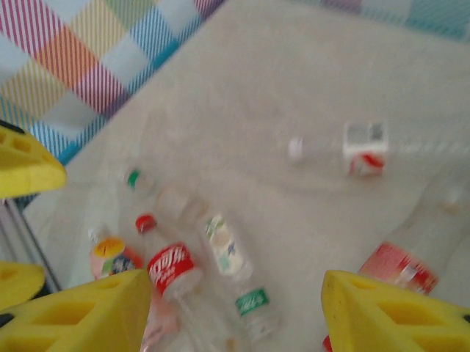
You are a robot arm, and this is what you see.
Operator: How far would the fingers have to move in a straight line to touch the cola bottle near (x=169, y=268)?
(A) 295 mm
(B) 149 mm
(C) 75 mm
(D) 583 mm
Robot: A
